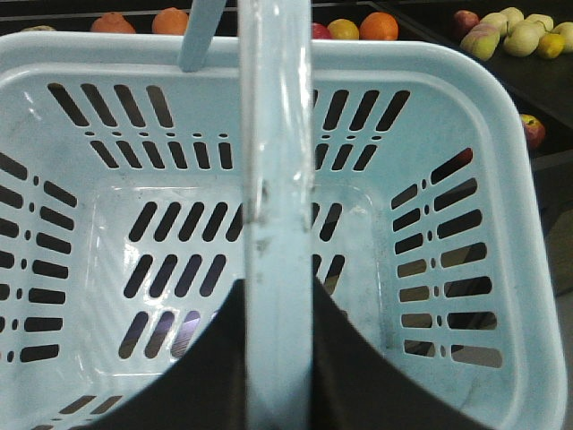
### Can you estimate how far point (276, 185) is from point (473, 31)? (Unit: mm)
Roughly 1244 mm.

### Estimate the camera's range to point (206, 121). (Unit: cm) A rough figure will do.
The depth is 26 cm.

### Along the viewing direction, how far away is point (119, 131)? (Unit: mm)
276 mm from the camera.

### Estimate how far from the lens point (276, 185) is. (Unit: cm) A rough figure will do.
The depth is 9 cm.

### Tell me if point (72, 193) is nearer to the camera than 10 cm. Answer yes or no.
No.

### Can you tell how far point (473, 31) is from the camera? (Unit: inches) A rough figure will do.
It's roughly 45 in from the lens.

